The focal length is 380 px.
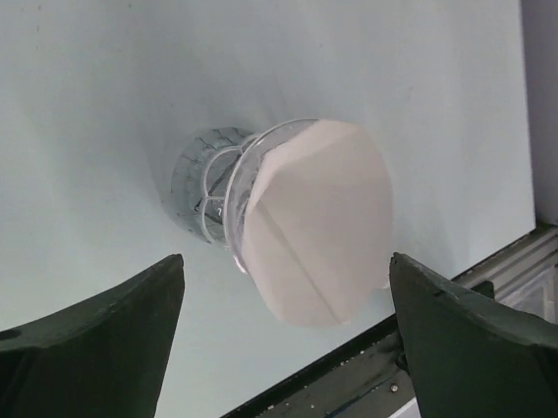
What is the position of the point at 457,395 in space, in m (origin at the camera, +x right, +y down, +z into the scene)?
(0.043, 0.046, 0.090)

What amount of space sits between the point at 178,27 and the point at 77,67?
0.092m

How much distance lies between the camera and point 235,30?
36.9 cm

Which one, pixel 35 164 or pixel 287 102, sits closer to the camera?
pixel 35 164

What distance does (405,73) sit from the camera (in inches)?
18.79

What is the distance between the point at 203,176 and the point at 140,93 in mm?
107

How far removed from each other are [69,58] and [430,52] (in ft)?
1.364

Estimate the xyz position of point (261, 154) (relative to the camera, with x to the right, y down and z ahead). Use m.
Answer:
(-0.009, -0.030, 0.212)

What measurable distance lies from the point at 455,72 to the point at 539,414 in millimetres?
547

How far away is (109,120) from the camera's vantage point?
32.6cm

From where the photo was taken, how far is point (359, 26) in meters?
0.437

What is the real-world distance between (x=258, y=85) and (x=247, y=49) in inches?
1.39

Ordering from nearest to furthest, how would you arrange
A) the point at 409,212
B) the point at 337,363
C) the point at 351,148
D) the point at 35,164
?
the point at 351,148 < the point at 35,164 < the point at 337,363 < the point at 409,212

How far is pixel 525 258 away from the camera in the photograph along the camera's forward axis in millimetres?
644

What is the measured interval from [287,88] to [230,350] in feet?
0.921

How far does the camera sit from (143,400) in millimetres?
110

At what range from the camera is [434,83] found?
50.3 cm

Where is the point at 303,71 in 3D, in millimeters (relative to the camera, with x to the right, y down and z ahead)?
(26, -146, 409)

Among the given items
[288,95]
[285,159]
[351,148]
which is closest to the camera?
[285,159]

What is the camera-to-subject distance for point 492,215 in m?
0.595

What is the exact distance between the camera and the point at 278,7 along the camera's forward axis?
38.8cm

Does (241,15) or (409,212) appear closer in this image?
(241,15)
